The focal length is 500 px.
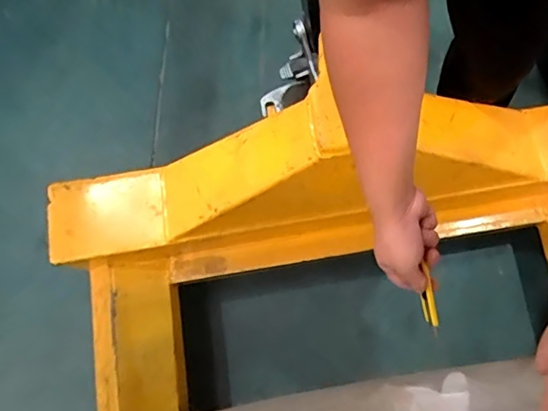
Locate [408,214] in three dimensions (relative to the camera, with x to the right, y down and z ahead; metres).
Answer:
(0.131, 0.009, 0.470)

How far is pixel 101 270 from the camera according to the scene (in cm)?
101.0

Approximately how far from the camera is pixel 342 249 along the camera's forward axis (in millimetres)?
1017

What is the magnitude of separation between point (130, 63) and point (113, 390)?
1.03 m

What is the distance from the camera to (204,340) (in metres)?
1.11

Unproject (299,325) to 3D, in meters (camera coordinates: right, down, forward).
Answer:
(0.059, 0.269, 1.107)

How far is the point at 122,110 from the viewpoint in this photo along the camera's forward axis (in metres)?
1.63

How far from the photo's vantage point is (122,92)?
5.259 feet

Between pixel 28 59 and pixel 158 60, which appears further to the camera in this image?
pixel 158 60

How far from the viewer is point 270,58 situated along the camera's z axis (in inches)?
55.78

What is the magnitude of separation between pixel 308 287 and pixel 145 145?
84.4 cm

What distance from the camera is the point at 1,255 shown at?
1.27 meters

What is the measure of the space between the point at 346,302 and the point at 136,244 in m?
0.46

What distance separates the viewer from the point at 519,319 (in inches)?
41.19

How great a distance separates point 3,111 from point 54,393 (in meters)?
0.80

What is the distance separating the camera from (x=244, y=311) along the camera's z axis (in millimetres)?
1146

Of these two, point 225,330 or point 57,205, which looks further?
point 225,330

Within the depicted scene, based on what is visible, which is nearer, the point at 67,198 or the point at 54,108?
the point at 67,198

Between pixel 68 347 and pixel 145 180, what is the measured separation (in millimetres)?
471

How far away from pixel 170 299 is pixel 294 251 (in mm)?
261

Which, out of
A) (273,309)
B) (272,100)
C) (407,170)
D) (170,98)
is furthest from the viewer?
(170,98)

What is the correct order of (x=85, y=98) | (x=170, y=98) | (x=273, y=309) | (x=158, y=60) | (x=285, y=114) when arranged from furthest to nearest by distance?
1. (x=158, y=60)
2. (x=85, y=98)
3. (x=170, y=98)
4. (x=273, y=309)
5. (x=285, y=114)

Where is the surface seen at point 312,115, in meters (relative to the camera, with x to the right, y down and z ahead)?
(0.060, -0.134, 0.745)
